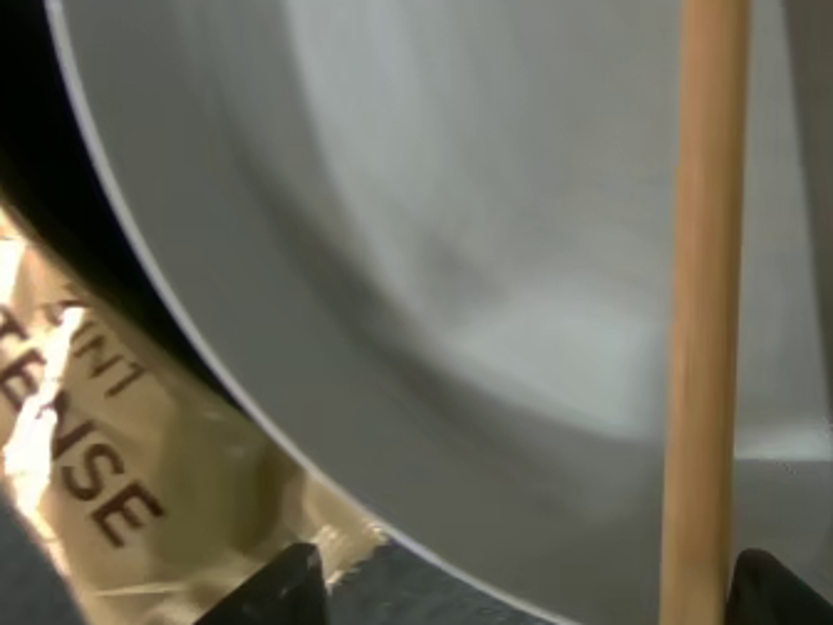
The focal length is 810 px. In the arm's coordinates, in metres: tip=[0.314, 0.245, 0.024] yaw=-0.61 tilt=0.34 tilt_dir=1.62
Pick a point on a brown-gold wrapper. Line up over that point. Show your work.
Brown-gold wrapper: at (159, 497)
Spot straight below the gripper: (532, 540)
Error right in the image ≈ -0.056 m
Error up in the image ≈ 0.000 m
Image right, in the arm's axes = (cos(yaw), sin(yaw)) = (cos(-0.61), sin(-0.61)) = (0.820, -0.573)
Image up, in the arm's axes = (-sin(yaw), cos(yaw)) = (0.573, 0.820)
Move = error right * image right + error up * image up = -0.056 * (0.820, -0.573) + 0.000 * (0.573, 0.820) = (-0.046, 0.032) m
Target = tip + move = (0.314, 0.245) + (-0.046, 0.032) = (0.268, 0.277) m
Distance to move = sqrt((-0.046)^2 + 0.032^2) = 0.056 m
Lined up to begin with (within 0.02 m)? 0.056 >= 0.02, so no
